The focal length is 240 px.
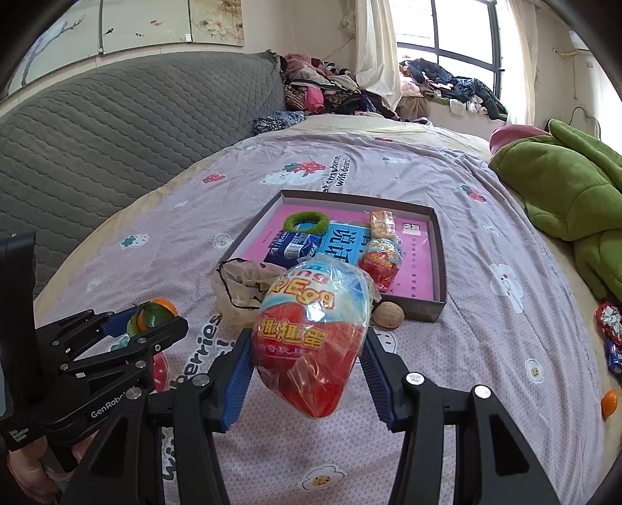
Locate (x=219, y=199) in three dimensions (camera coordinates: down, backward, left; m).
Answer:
(-0.170, -0.514, 0.209)

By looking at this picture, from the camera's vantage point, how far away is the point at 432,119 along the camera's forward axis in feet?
6.384

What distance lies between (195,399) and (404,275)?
299mm

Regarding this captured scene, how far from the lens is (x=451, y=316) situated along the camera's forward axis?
0.253 meters

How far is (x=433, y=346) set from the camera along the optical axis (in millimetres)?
230

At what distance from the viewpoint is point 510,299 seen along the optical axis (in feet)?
0.815

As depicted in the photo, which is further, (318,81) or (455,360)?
(318,81)

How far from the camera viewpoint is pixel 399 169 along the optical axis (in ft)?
1.868

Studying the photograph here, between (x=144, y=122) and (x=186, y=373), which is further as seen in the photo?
(x=144, y=122)

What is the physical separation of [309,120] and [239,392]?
1602mm

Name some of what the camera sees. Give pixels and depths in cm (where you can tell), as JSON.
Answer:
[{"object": "small orange", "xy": [608, 401]}, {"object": "large toy egg", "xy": [311, 338], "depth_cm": 8.8}]

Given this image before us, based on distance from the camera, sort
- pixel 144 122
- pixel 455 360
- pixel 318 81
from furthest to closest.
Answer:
pixel 318 81 > pixel 144 122 > pixel 455 360

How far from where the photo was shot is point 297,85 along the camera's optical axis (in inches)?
56.76

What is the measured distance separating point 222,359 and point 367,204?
0.396 metres

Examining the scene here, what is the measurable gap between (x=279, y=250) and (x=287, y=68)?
6.358ft

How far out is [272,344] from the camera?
91 millimetres

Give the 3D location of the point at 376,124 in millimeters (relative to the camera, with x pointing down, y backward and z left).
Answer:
(-844, -1140, -386)

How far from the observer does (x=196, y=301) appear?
30.0 centimetres
